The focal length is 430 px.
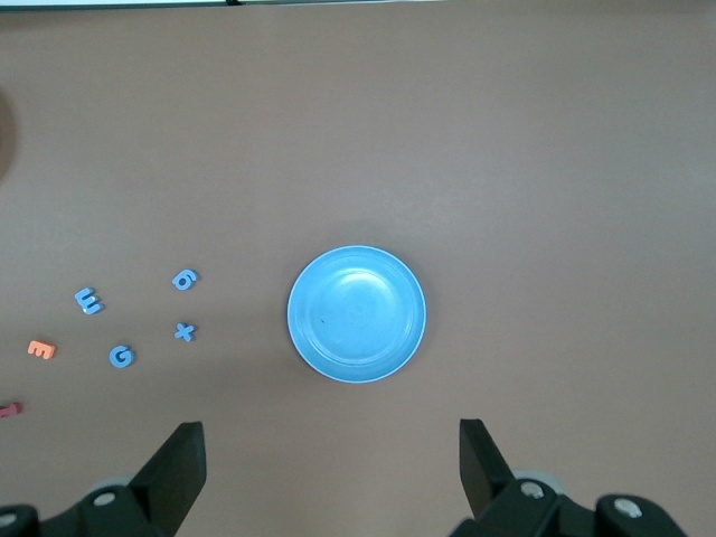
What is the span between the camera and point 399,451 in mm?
652

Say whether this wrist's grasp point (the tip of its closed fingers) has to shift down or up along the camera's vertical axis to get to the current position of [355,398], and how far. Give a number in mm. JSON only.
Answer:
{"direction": "down", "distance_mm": 132}

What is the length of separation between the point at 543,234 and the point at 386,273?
0.240m

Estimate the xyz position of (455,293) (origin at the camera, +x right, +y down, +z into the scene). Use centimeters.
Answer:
(14.1, 3.5, 64.3)

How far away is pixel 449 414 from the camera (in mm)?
650

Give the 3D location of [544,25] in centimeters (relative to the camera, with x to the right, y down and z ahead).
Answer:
(26.8, -35.8, 62.6)

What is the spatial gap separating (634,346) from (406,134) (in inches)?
18.45

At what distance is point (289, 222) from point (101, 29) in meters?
0.387

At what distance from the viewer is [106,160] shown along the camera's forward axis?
627 mm

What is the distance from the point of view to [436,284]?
642 millimetres

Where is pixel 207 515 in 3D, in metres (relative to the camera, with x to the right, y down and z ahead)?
(-0.233, 0.372, 0.652)

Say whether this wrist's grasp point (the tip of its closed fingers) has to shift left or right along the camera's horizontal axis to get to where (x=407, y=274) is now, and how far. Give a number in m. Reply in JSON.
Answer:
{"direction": "right", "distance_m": 0.078}

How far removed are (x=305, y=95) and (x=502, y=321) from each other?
1.447 feet

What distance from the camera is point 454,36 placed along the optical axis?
0.626 meters

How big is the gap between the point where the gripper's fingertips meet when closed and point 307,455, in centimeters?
53.8

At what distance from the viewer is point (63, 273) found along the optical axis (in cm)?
63.3

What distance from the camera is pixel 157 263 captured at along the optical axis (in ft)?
2.082

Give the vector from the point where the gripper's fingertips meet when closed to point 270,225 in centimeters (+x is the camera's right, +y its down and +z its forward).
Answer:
(-12.2, -12.5, 47.1)

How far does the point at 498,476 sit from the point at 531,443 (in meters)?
0.623

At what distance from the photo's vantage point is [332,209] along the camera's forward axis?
635 millimetres

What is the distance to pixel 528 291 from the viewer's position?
0.644 m

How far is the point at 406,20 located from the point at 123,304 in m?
0.587
